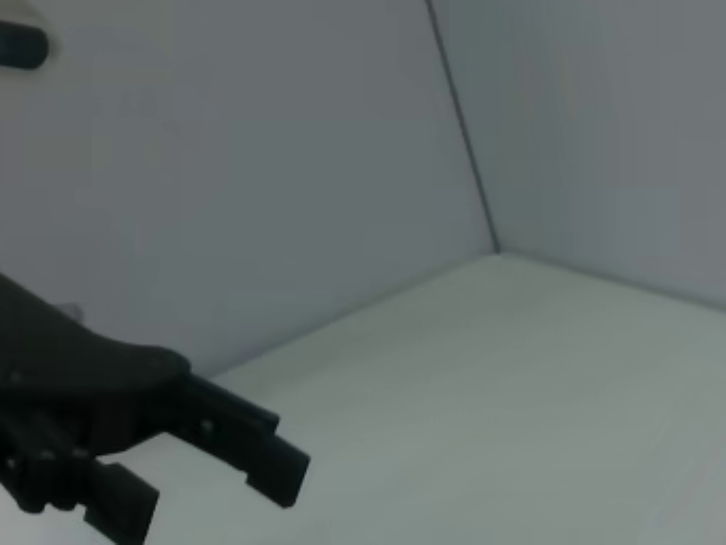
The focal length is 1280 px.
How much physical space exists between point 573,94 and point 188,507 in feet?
1.131

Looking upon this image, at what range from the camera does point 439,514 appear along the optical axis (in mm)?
632

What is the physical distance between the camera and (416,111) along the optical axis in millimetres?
944

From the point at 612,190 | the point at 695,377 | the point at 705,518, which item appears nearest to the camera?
the point at 705,518

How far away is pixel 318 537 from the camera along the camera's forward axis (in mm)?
647

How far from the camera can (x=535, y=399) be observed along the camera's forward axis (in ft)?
2.369

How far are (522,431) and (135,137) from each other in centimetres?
34.3

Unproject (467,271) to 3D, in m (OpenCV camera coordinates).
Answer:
(0.078, -0.001, 0.969)

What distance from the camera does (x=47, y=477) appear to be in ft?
1.216

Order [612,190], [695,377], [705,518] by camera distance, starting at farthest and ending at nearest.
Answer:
[612,190] > [695,377] > [705,518]

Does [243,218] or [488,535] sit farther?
[243,218]

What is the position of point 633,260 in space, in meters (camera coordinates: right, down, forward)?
(0.173, -0.007, 0.827)

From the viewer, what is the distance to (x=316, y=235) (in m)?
0.933

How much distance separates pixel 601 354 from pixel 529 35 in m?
0.214

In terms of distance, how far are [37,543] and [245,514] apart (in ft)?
0.450

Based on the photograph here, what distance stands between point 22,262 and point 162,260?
0.094m

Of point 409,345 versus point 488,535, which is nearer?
point 488,535

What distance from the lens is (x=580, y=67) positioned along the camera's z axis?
0.788 meters

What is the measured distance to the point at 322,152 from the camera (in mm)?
921

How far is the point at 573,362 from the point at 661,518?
0.645 ft

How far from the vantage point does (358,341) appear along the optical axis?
0.897m

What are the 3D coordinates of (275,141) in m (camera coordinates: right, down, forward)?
(-0.061, -0.091, 0.905)

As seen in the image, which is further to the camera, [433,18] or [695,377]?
[433,18]
